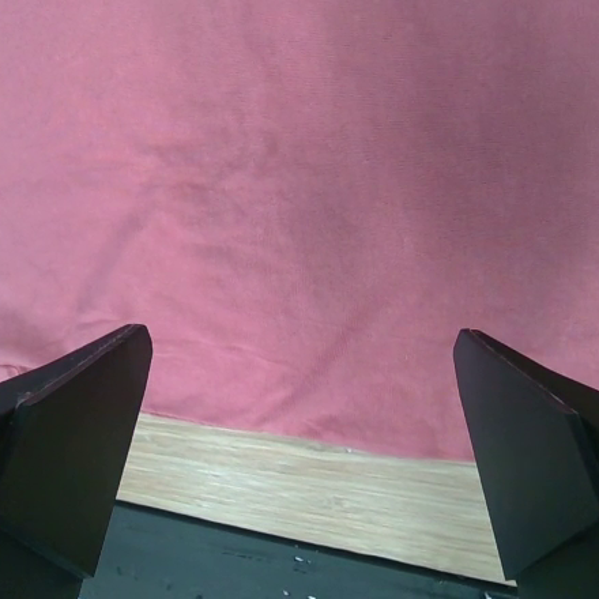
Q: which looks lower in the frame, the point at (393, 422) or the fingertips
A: The point at (393, 422) is lower in the frame.
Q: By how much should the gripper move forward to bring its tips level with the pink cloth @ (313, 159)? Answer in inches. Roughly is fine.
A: Still 3 in.
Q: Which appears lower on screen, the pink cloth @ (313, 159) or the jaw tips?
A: In the photo, the jaw tips appear lower than the pink cloth @ (313, 159).
